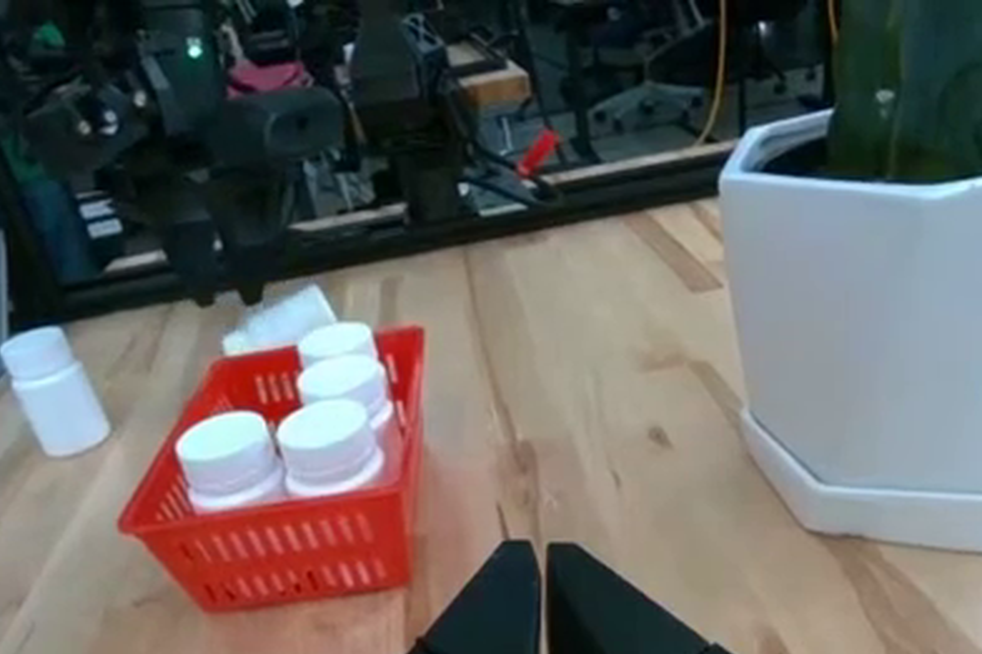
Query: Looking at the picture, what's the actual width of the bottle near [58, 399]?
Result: I'd put it at 41 mm.
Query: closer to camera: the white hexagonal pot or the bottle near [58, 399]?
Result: Should be the white hexagonal pot.
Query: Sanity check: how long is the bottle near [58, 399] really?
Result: 75 mm, roughly.
